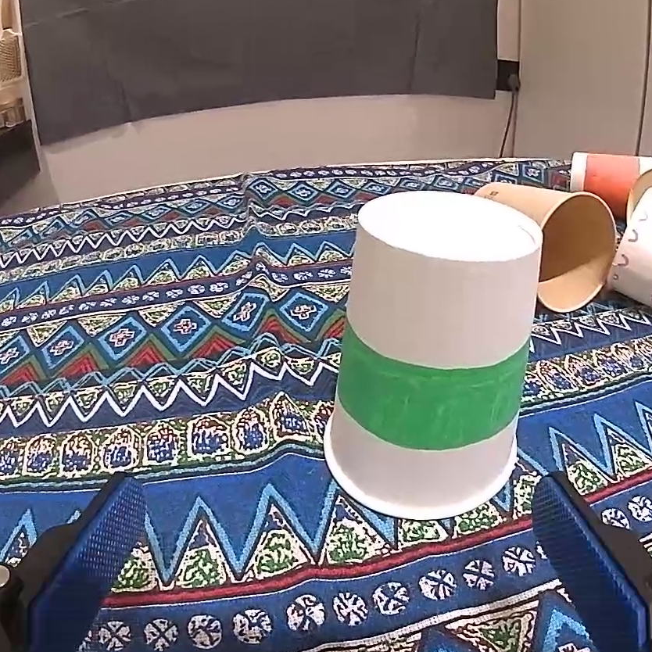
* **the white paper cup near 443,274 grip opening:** 55 millimetres
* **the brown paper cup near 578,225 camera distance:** 258 millimetres
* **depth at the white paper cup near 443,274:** 113 millimetres
